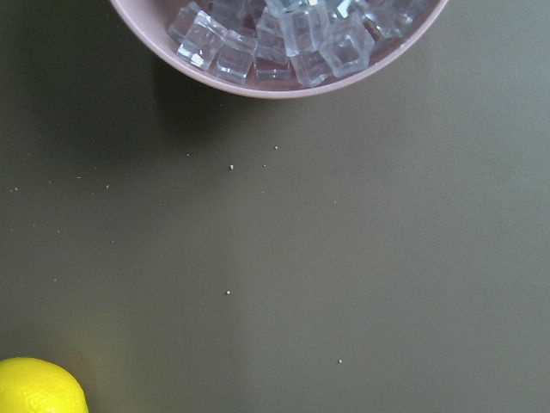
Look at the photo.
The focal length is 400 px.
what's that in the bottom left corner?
a yellow lemon

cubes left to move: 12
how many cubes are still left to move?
12 cubes

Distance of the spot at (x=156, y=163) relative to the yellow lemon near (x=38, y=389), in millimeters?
184 mm

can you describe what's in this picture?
a pink bowl of clear ice-like cubes sits at the top of a dark grey surface dotted with small crumbs, with part of a yellow lemon in the bottom left corner.

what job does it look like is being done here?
not clear, maybe making a cold drink

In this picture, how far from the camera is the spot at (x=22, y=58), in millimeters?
304 mm

